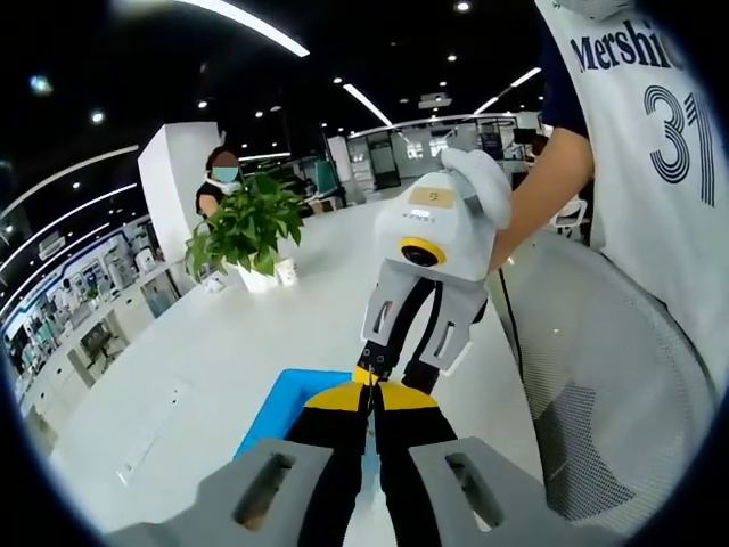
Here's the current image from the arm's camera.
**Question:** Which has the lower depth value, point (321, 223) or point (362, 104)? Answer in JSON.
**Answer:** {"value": "point (321, 223)"}

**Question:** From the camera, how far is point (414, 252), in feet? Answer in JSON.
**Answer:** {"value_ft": 0.4}

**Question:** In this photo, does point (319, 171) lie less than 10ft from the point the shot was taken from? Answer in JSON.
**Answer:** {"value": true}

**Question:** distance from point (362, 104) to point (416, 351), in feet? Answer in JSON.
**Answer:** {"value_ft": 16.8}

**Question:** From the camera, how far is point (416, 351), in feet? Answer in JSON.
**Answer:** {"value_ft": 0.5}

